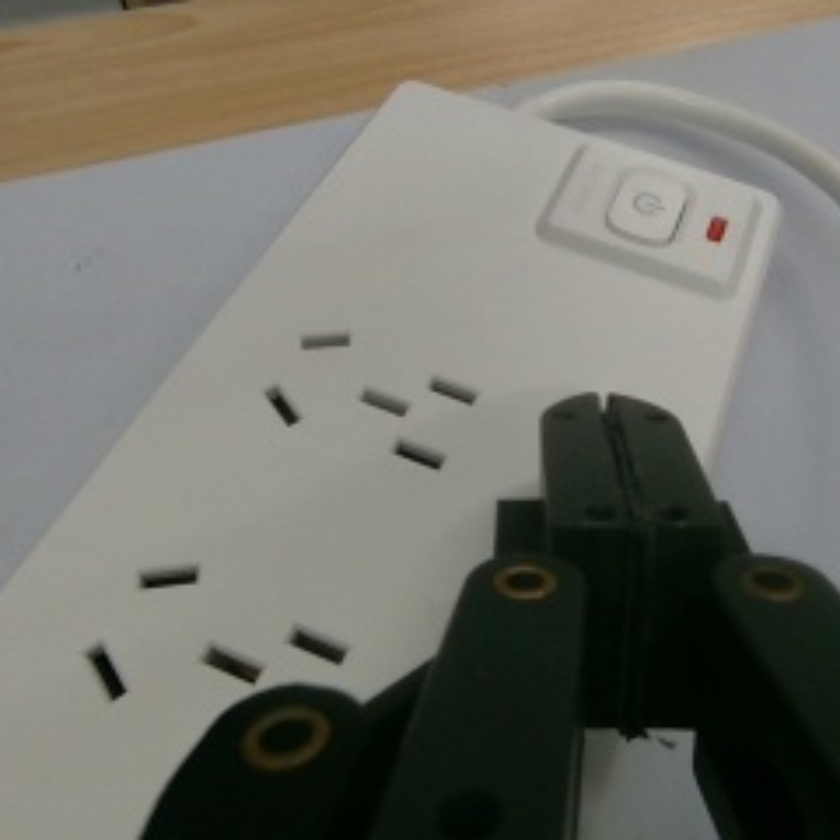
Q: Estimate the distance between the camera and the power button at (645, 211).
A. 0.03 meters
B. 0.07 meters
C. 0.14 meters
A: C. 0.14 meters
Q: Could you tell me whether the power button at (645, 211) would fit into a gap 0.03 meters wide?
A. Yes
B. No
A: A. Yes
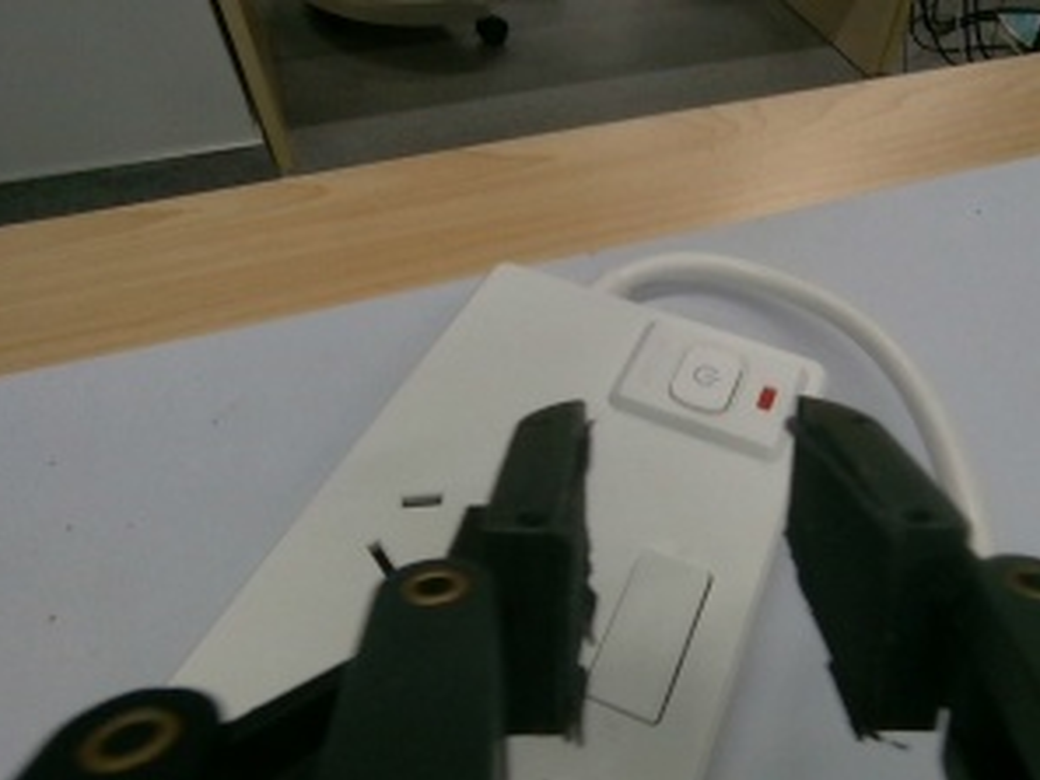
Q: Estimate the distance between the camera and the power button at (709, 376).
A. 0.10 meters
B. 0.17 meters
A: B. 0.17 meters
